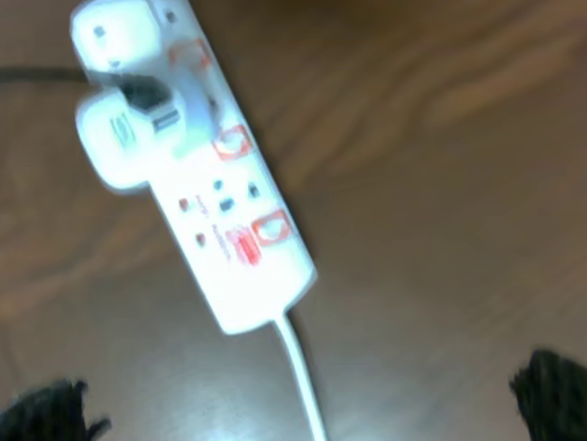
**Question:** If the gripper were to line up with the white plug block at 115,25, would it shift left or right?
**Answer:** left

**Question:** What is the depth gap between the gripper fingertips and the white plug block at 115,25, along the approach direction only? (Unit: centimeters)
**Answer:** 20.1

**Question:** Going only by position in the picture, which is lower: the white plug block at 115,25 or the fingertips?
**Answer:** the fingertips

